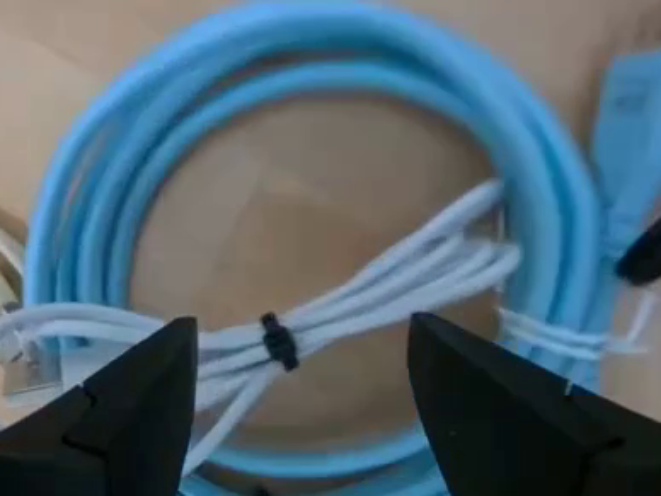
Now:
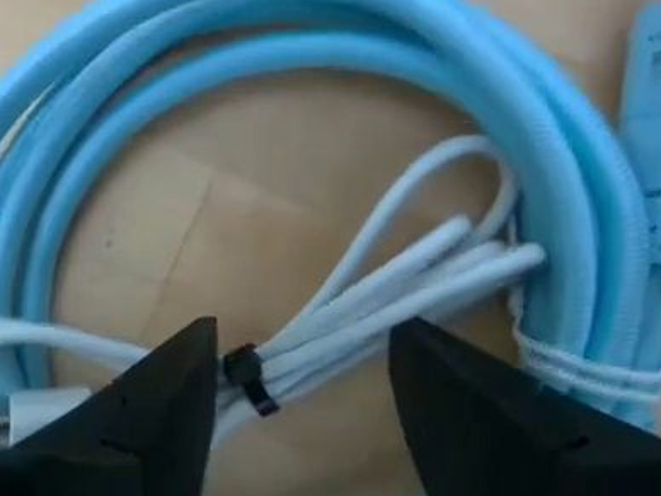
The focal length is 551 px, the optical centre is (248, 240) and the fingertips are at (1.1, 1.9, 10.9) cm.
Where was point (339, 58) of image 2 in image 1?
[372, 86]
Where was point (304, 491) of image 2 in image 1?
[324, 421]
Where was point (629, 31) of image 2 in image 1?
[605, 72]
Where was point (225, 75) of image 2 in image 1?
[276, 94]
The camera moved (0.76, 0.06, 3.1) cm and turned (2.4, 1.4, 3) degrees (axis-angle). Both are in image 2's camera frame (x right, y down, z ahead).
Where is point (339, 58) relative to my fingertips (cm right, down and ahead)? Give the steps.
Same point in image 1: (372, 86)
Lens distortion: small
Corrected for the turn = (372, 86) rotated by (-2.4, -1.4, -3) degrees = (349, 105)
Disparity in y = 105 − 58 = 47 px
Pixels from centre = 105 − 240 = -135 px
Depth = (focal length × move down − pixels from centre × move ahead) / disparity = (551 × 0.06 − (-135) × 3.1) / 47 = (33.06 − (-418.5)) / 47 = 451.56 / 47 = 9.6 cm
Right of the camera = (x − centre x) × depth / focal length = (339 − 248) × 9.6 / 551 = 1.6 cm
Down from the camera = (y − centre y) × depth / focal length = (58 − 240) × 9.6 / 551 = -3.2 cm
Offset = (right, down, depth) − fingertips = (1.6, -3.2, 9.6) − (1.1, 1.9, 10.9) = (0.5, -5.1, -1.3) cm
Between the fingers? no
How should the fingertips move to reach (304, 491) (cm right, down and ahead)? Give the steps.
Same point in image 1: (324, 421)
Lens distortion: small
Corrected for the turn = (324, 421) rotated by (-2.4, -1.4, -3) degrees = (321, 442)
Disparity in y = 442 − 491 = -49 px
Pixels from centre = 442 − 240 = 202 px
Depth = (focal length × move down − pixels from centre × move ahead) / disparity = (551 × 0.06 − 202 × 3.1) / (-49) = (33.06 − 626.2) / (-49) = -593.14 / (-49) = 12.1 cm
Right of the camera = (x − centre x) × depth / focal length = (304 − 248) × 12.1 / 551 = 1.2 cm
Down from the camera = (y − centre y) × depth / focal length = (491 − 240) × 12.1 / 551 = 5.5 cm
Offset = (right, down, depth) − fingertips = (1.2, 5.5, 12.1) − (1.1, 1.9, 10.9) = (0.1, 3.6, 1.2) cm
Between the fingers? no
